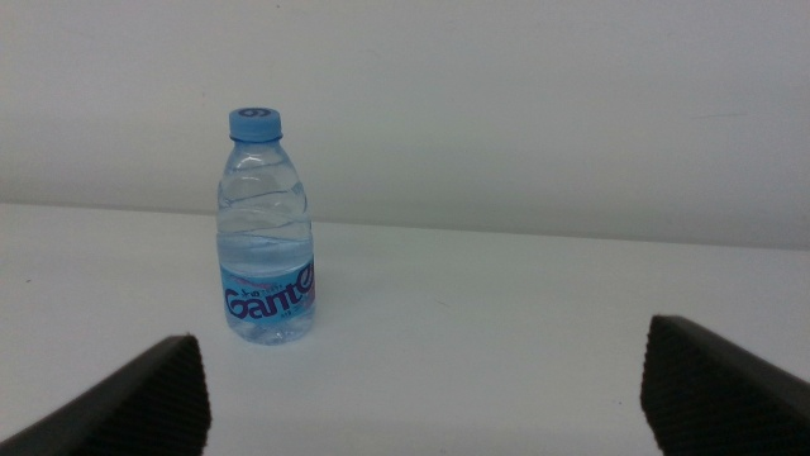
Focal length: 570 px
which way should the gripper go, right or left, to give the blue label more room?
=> right
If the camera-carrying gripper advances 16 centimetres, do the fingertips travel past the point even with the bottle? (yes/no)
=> no
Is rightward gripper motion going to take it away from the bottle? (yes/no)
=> yes
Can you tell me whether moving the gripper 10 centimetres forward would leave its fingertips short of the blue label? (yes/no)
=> yes
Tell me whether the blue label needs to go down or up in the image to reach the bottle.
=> up
